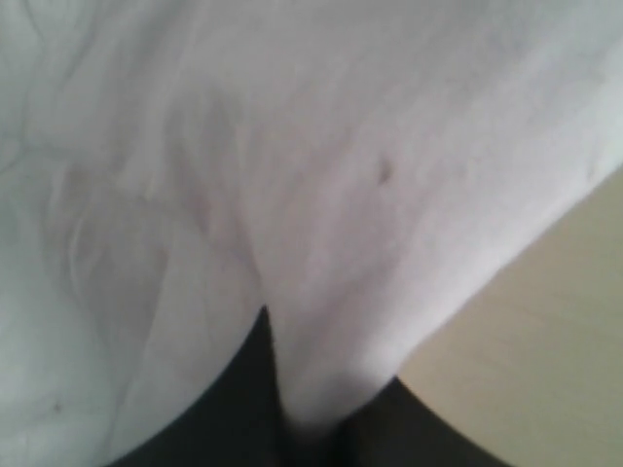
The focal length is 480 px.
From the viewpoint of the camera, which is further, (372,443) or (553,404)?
(553,404)

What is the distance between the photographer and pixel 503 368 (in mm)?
162

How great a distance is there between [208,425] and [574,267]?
135 mm

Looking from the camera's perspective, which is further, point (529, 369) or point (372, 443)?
point (529, 369)

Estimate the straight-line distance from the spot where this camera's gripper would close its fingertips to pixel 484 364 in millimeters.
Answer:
76

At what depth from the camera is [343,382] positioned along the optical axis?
8.2 cm

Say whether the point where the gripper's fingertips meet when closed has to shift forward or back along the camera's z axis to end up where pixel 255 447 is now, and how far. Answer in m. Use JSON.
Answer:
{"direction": "back", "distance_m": 0.058}

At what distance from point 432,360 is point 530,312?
1.41 inches

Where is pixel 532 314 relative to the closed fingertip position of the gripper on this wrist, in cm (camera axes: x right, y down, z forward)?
(7.4, 0.2, 3.9)

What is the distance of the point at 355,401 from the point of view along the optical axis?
0.247ft

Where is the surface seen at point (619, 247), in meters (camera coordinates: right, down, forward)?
(0.098, 0.011, 0.153)

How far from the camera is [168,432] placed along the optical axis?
6.7 cm

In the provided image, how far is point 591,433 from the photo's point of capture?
0.15m

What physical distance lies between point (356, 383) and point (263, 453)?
25mm

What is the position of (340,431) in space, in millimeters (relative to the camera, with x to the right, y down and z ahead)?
(4, 30, 67)

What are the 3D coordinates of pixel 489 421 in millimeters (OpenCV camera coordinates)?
(61, 70, 163)

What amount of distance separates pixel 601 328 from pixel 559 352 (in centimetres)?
1.5

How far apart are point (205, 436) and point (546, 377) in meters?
0.13

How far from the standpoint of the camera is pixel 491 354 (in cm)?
16.2

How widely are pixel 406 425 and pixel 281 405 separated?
0.74 inches

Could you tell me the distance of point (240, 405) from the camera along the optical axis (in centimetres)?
7.3

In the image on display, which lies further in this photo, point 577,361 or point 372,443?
point 577,361

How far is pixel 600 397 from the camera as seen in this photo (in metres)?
0.15

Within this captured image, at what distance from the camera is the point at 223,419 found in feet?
0.23
